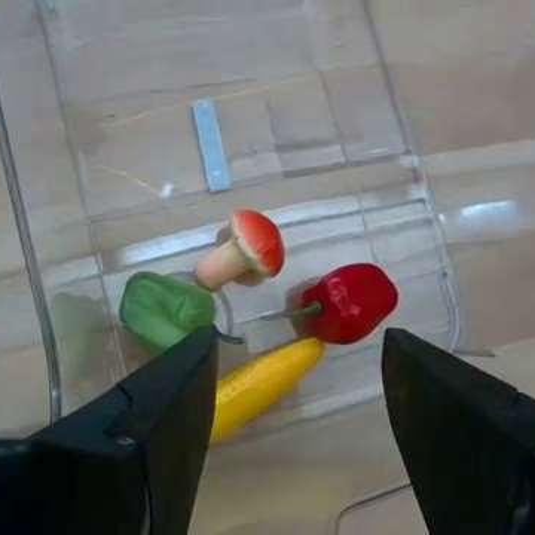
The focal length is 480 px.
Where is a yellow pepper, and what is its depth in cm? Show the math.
Position in the image: (253, 387)
Edges: (246, 365), (274, 402)
Span in pixels = √((274 - 246)² + (402 - 365)²) = 46 px
Physical span ≈ 1.8 cm
Distance = focal length × physical span / span in pixels = 480 × 1.8 / 46 = 18.8 cm
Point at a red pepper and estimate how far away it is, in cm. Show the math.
Position in the image: (349, 302)
Edges: (311, 331), (387, 275)
Span in pixels = √((387 - 311)² + (331 - 275)²) = 94 px
Physical span ≈ 3.7 cm
Distance = focal length × physical span / span in pixels = 480 × 3.7 / 94 = 18.9 cm
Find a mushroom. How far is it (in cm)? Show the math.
Position in the image: (250, 254)
Edges: (228, 282), (271, 221)
Span in pixels = √((271 - 228)² + (282 - 221)²) = 75 px
Physical span ≈ 2.9 cm
Distance = focal length × physical span / span in pixels = 480 × 2.9 / 75 = 18.6 cm
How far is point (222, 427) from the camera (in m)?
0.177
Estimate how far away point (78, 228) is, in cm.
19.3
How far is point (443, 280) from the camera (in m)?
0.222
